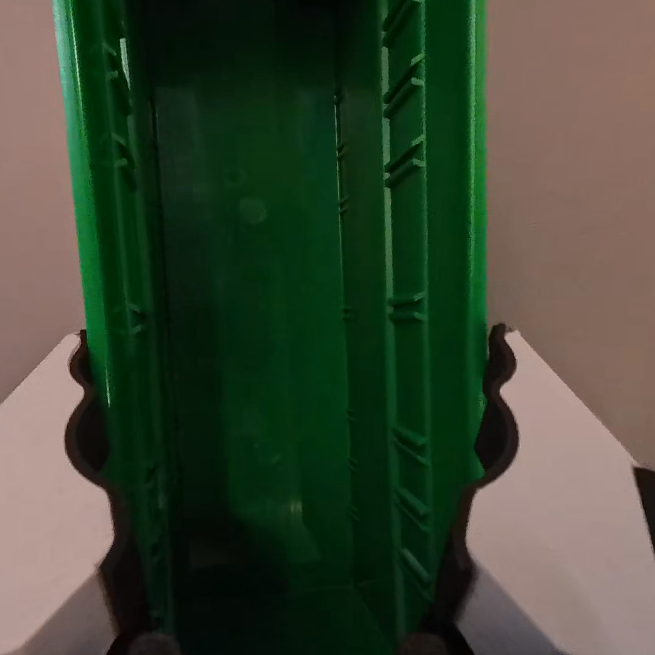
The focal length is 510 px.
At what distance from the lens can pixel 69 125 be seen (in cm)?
12.0

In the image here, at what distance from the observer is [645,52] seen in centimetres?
30.1

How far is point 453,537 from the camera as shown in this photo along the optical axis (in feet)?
0.230

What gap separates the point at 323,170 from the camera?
216 mm

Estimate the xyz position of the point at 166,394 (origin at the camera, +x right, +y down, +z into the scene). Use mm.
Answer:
(-62, 26, 184)

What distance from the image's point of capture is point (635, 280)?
299 mm

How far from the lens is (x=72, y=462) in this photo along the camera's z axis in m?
0.081

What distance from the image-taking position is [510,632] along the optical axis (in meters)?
0.062

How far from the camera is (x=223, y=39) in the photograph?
20.8 centimetres

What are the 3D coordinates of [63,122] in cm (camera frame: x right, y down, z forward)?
(-14.9, -11.2, 28.2)

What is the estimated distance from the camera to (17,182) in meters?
0.280
